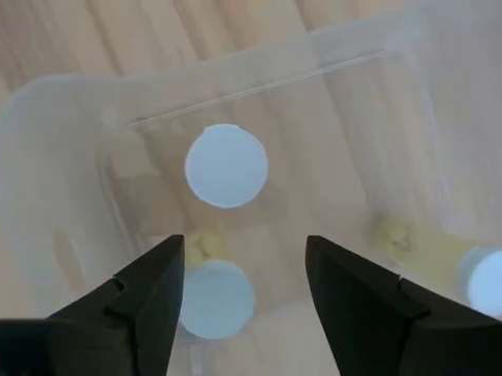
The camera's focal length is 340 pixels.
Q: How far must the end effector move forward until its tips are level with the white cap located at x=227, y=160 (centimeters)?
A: 0.9
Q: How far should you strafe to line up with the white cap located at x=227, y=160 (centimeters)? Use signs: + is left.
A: +0.8
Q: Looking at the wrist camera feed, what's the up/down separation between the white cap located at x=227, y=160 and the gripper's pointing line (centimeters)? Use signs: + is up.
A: +2.7
